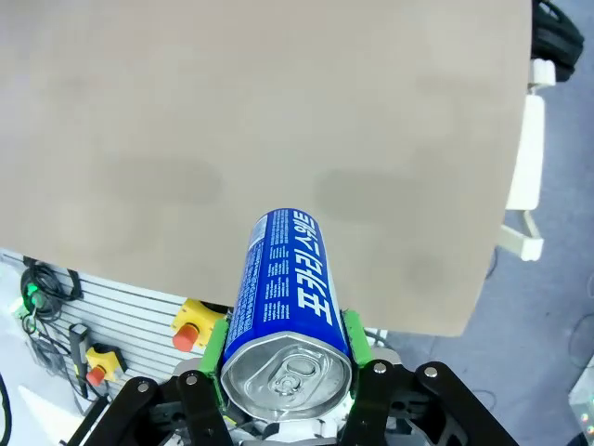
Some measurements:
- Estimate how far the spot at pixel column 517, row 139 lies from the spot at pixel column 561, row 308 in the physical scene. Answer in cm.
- 159.3 cm
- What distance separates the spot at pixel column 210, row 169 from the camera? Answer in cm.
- 36.0 cm
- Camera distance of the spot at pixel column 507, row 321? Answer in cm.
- 137.2 cm
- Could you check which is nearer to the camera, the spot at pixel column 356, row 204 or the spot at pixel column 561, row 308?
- the spot at pixel column 356, row 204
